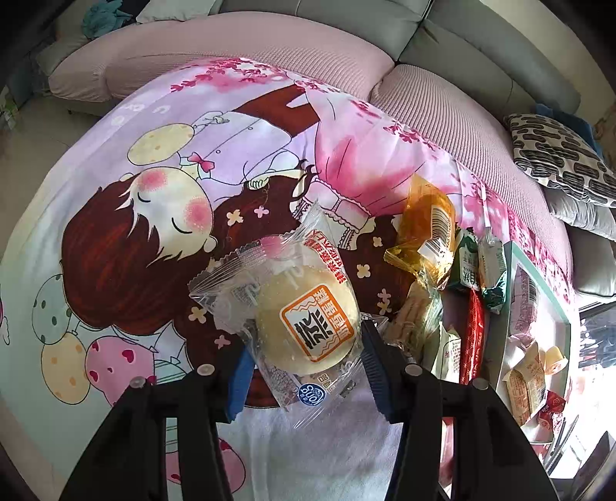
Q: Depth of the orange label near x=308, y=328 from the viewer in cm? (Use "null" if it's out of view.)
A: 10
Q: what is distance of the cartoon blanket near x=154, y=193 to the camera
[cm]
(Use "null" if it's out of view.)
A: 16
